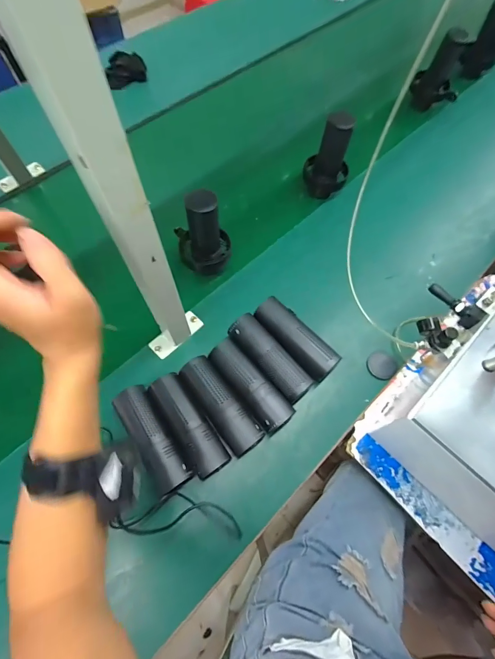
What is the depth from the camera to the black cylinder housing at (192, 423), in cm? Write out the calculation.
Edge pixels: (157, 379), (218, 471)
Physical span across the view ≈ 17.1 cm
Span in pixels = √((218 − 157)² + (471 − 379)²) = 110 px
Focal length ≈ 330 px
Distance from the camera = focal length × physical span ÷ span in pixels = 330 × 17.1 ÷ 110 = 51.3 cm
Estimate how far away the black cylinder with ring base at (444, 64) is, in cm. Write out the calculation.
Edge pixels: (449, 29), (428, 109)
Physical span across the view ≈ 20.9 cm
Span in pixels = √((449 − 428)² + (109 − 29)²) = 83 px
Distance from the camera = focal length × physical span ÷ span in pixels = 330 × 20.9 ÷ 83 = 83.1 cm
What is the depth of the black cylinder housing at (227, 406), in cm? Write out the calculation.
Edge pixels: (188, 362), (252, 447)
Physical span across the view ≈ 17.0 cm
Span in pixels = √((252 − 188)² + (447 − 362)²) = 106 px
Distance from the camera = focal length × physical span ÷ span in pixels = 330 × 17.0 ÷ 106 = 52.9 cm
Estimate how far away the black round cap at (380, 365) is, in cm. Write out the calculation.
Edge pixels: (366, 365), (398, 365)
Physical span across the view ≈ 5.8 cm
Span in pixels = 398 − 366 = 32 px
Distance from the camera = focal length × physical span ÷ span in pixels = 330 × 5.8 ÷ 32 = 59.8 cm
